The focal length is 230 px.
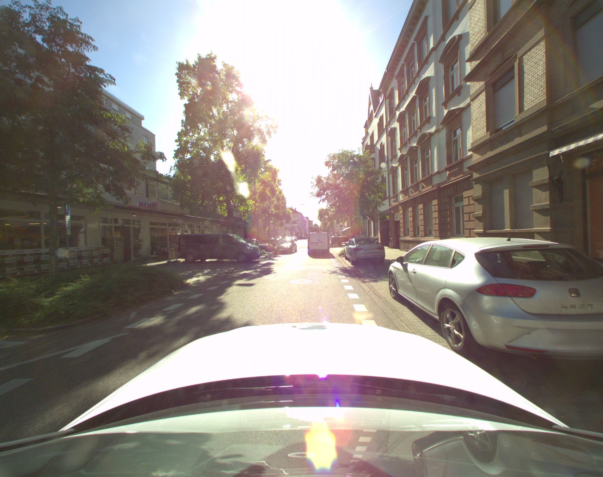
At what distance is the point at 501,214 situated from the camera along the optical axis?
920 centimetres

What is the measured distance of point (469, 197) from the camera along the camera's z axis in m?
10.8

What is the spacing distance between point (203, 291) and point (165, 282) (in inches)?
50.8

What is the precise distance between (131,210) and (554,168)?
66.8ft

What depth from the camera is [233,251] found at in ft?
48.1

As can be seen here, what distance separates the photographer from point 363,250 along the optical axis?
11541 mm

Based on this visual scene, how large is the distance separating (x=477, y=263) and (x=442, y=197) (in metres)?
12.1

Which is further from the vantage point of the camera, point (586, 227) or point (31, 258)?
point (31, 258)

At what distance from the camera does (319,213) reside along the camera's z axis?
133 feet

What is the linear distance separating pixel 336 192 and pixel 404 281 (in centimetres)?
1174

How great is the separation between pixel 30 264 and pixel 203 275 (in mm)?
8216

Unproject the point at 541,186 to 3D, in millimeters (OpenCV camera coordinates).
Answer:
(7482, -1579, 7169)

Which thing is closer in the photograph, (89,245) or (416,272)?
(416,272)

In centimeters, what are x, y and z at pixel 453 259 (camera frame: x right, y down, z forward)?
(213, 32, 325)

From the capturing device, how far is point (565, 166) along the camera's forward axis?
6595mm

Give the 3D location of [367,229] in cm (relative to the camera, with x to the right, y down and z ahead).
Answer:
(935, -122, 3396)

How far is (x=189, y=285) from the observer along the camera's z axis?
8.07 m

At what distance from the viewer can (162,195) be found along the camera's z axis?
20.7 metres

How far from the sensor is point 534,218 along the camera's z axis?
7443 millimetres

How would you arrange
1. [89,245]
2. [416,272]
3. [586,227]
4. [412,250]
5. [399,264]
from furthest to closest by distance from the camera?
[89,245]
[586,227]
[399,264]
[412,250]
[416,272]

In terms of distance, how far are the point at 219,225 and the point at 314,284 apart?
2768 centimetres

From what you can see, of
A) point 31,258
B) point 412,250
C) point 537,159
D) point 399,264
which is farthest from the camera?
point 31,258

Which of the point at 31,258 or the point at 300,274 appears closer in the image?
the point at 300,274
